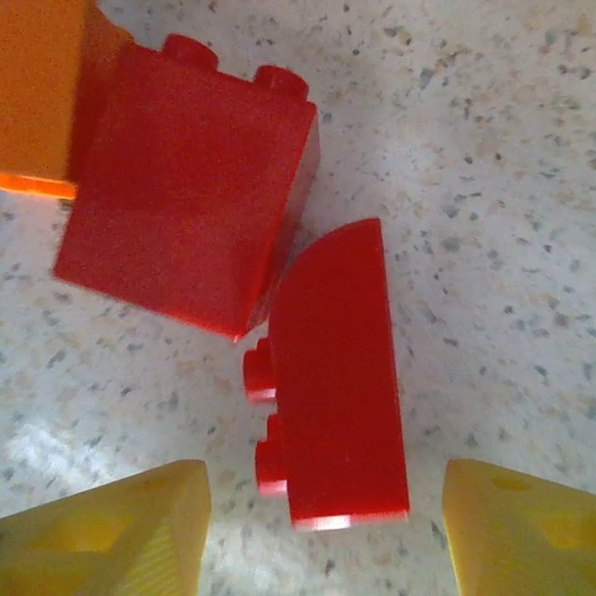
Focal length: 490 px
How much farther forward along the tool axis is the orange lego at x=0, y=87 than the fingertips?
0.5 in
aim check on the orange lego at x=0, y=87, tolerance 1 in
[1] No [2] Yes
1
Determine whether the gripper is lined up with the bigger red lego at x=186, y=200 to a tolerance of 1 in.
[1] No [2] Yes
1
Self-check: in my camera frame, up or down to aim at the red curved lego at x=335, y=374?
[1] down [2] up
2
